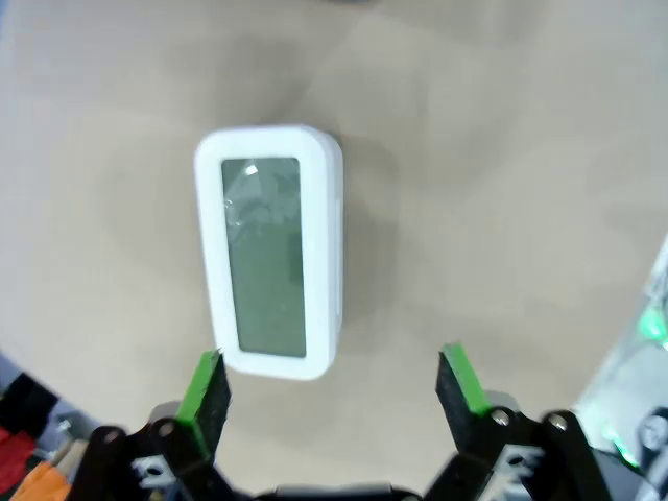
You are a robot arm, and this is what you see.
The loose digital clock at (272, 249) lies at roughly 19 cm from the camera.
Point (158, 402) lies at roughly 30 cm from the camera.
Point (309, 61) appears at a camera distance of 20 cm.
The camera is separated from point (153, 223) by 24 cm.
